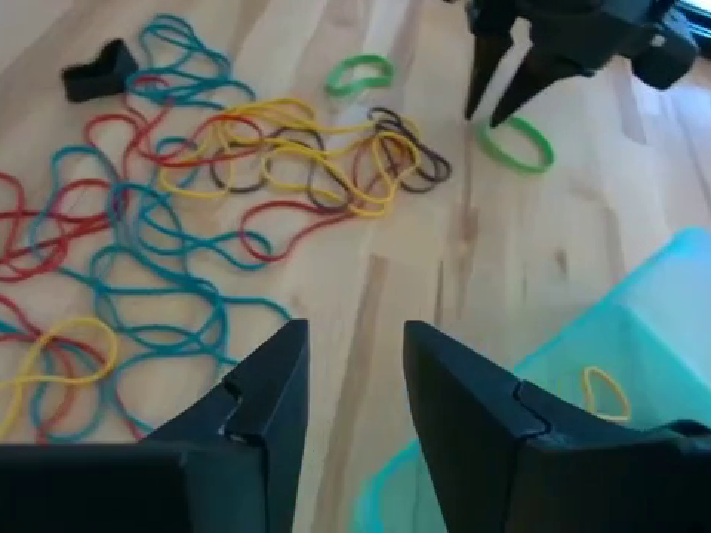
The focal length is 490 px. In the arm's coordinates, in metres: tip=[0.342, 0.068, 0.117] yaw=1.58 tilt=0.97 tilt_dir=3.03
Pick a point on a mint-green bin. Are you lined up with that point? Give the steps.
Mint-green bin: at (688, 333)
Going straight down, the gripper lands at: (298, 467)
Gap right in the image ~ 0.252 m
Gap up in the image ~ 0.090 m
Image right, in the arm's axes = (cos(yaw), sin(yaw)) = (cos(1.58), sin(1.58)) = (-0.009, 1.000)
Image up, in the arm's axes = (-sin(yaw), cos(yaw)) = (-1.000, -0.009)
Move = gap right * image right + gap up * image up = 0.252 * (-0.009, 1.000) + 0.090 * (-1.000, -0.009) = (-0.092, 0.251) m
Target = tip + move = (0.342, 0.068) + (-0.092, 0.251) = (0.250, 0.319) m
Length of the move = sqrt((-0.092)**2 + 0.251**2) = 0.267 m
Lined up (within 0.02 m)? 0.267 >= 0.02, so no
